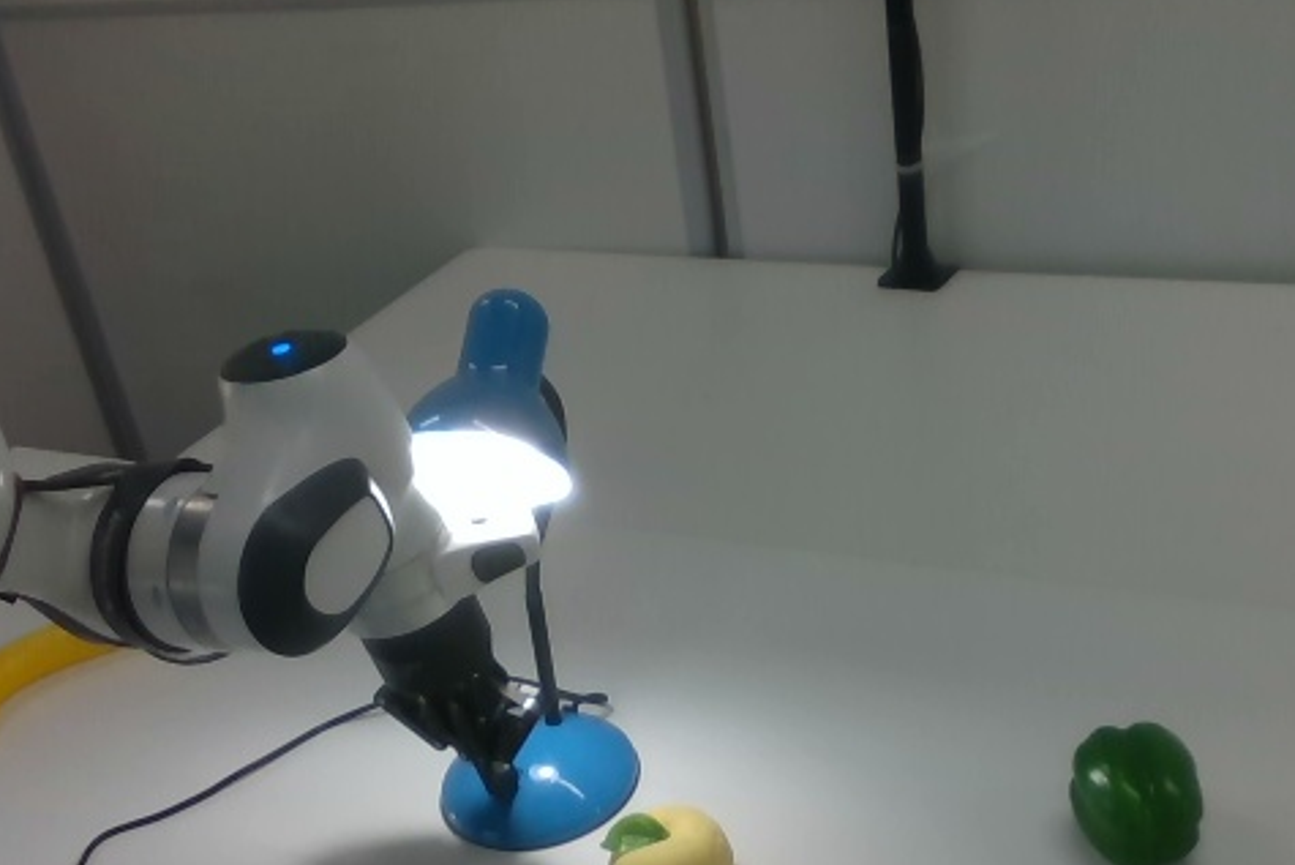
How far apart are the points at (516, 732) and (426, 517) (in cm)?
16.5
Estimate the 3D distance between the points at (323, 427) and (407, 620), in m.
0.140
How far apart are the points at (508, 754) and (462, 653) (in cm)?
9.3
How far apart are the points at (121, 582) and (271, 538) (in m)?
0.092
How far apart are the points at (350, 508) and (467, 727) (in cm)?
22.9
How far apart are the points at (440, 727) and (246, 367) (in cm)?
28.8
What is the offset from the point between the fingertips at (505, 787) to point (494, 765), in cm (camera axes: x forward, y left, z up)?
-2.9, 0.3, 1.7
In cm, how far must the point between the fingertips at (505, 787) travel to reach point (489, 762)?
4.5
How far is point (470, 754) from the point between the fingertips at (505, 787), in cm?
4.8
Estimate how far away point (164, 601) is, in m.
0.852
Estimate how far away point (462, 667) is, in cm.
100.6
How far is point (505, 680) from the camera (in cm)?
103.7
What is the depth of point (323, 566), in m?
0.851
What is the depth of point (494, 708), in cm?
103.8
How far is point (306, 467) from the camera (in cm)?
86.1
